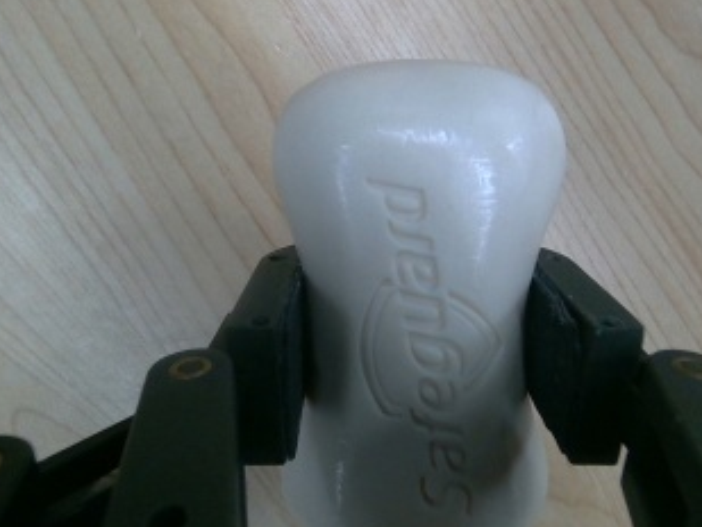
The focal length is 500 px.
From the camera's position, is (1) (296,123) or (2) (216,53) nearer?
(1) (296,123)

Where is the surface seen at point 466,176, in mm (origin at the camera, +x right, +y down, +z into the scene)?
(17, -13, 73)

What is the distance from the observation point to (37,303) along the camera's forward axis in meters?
0.146

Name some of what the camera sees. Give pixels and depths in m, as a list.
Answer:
- white bottle (419, 269): 0.076 m

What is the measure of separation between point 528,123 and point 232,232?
0.300ft

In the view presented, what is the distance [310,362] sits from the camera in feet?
0.289

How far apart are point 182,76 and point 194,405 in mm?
105

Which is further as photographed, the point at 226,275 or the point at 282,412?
the point at 226,275

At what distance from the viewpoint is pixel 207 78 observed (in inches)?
5.36

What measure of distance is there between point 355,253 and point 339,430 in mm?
31

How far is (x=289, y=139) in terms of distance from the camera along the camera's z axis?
0.080 meters

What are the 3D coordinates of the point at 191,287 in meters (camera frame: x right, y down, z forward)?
(-0.046, 0.007, 0.145)

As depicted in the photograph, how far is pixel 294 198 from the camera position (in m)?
0.081

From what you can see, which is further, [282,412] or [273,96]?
[273,96]

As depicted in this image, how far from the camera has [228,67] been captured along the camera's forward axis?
136 mm

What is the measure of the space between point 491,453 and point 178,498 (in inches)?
2.05

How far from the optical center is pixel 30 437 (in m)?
0.152

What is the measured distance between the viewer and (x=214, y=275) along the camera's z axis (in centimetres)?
14.4
